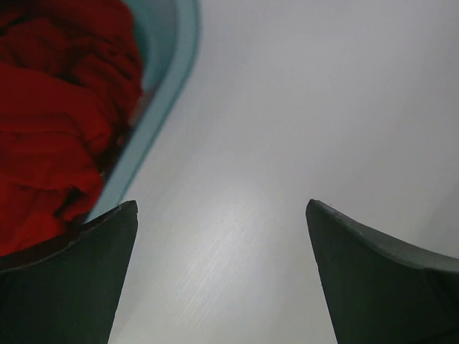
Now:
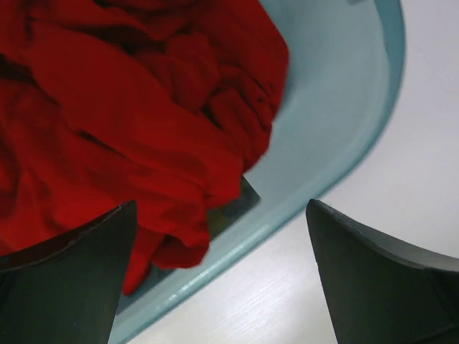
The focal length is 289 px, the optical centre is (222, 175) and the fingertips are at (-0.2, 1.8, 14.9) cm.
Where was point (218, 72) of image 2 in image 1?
[67, 45]
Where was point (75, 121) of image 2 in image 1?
out of view
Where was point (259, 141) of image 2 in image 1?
[128, 89]
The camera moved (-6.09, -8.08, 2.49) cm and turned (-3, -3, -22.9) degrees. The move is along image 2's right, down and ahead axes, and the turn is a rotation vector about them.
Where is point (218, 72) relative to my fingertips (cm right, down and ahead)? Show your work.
Match in image 1: (67, 45)
Lens distortion: small
Corrected for the turn = (67, 45) rotated by (3, 3, 22.9) degrees = (147, -18)
Disparity in y = -18 − 72 = -90 px
Pixels from centre = -18 − 175 = -193 px
Depth = (focal length × move down − pixels from centre × move ahead) / disparity = (289 × (-8.08) − (-193) × 2.49) / (-90) = (-2335.12 − (-480.57)) / (-90) = -1854.55 / (-90) = 20.6 cm
Right of the camera = (x − centre x) × depth / focal length = (218 − 222) × 20.6 / 289 = -0.3 cm
Down from the camera = (y − centre y) × depth / focal length = (72 − 175) × 20.6 / 289 = -7.3 cm
From the fingertips = (right, down, depth) − fingertips = (-0.3, -7.3, 20.6) − (-0.2, 1.8, 14.9) = (-0.1, -9.1, 5.7) cm
Is that point where the fingertips would close? no
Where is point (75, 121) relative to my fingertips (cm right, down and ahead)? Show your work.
Match in image 1: out of view, so can't triangulate
Depth by eye ≈ 16.7 cm
Right of the camera = (x − centre x) × depth / focal length = (75 − 222) × 16.7 / 289 = -8.5 cm
Down from the camera = (y − centre y) × depth / focal length = (121 − 175) × 16.7 / 289 = -3.1 cm
From the fingertips = (right, down, depth) − fingertips = (-8.5, -3.1, 16.7) − (-0.2, 1.8, 14.9) = (-8.3, -4.9, 1.8) cm
Is that point where the fingertips would close? no
